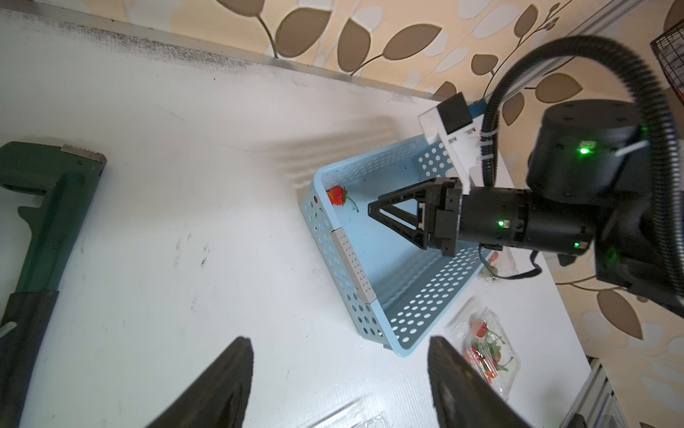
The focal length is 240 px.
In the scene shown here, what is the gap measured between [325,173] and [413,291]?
0.746ft

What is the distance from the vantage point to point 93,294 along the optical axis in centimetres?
20.7

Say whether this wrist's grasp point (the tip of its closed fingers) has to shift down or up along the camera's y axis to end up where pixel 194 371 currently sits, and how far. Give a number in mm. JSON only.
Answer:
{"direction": "down", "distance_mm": 90}

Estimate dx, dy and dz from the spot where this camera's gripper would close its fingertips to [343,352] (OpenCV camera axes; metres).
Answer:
(0.003, 0.113, 0.202)

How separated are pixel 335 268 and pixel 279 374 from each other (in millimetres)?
123

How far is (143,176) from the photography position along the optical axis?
25.1 cm

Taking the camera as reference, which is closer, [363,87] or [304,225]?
[304,225]

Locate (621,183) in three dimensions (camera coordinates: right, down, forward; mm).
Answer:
(202, -19, 171)

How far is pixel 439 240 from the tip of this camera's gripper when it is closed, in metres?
0.185

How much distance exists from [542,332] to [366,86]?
626mm

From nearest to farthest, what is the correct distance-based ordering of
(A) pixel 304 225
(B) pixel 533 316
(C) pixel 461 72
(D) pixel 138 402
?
(D) pixel 138 402 < (A) pixel 304 225 < (B) pixel 533 316 < (C) pixel 461 72

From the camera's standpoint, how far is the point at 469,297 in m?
0.443

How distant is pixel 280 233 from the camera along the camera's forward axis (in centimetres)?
30.5

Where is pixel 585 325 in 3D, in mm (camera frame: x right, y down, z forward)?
(650, 281, 631)

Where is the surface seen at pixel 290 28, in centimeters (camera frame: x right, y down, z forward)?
(-8.0, -27.1, 37.4)

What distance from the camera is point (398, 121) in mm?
504

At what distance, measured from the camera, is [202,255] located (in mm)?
255

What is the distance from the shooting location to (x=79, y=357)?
192mm

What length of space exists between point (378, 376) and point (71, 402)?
29.3 centimetres

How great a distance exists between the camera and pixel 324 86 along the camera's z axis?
1.396 ft

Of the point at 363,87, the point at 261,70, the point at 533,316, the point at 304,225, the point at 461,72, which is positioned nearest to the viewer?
the point at 304,225

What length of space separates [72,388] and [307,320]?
19.9cm

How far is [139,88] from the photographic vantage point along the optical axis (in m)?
0.276

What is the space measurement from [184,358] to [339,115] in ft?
1.244

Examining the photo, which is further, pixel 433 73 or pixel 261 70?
pixel 433 73

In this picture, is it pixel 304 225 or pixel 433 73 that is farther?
pixel 433 73

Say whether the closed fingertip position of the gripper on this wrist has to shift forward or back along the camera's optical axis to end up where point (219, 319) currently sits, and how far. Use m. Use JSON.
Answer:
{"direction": "forward", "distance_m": 0.151}
